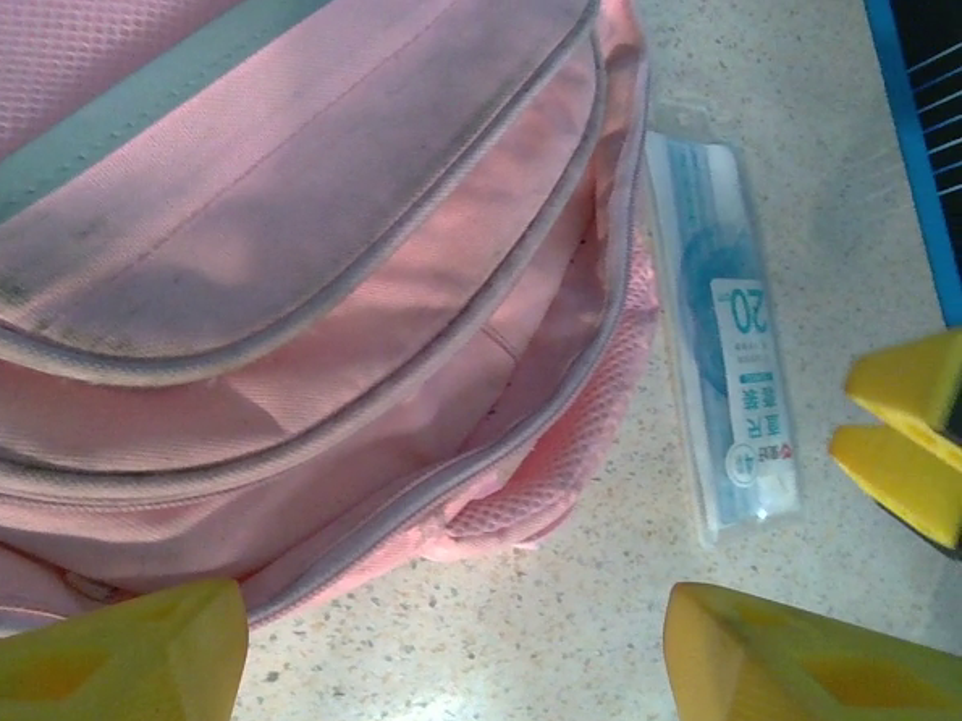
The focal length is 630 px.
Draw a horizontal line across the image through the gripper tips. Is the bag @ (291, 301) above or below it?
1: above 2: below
1
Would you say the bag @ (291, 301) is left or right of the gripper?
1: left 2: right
1
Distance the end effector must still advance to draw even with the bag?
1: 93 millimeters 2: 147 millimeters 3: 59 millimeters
3
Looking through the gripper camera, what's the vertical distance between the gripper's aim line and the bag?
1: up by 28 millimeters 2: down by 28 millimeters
1
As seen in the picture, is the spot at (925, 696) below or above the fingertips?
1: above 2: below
2
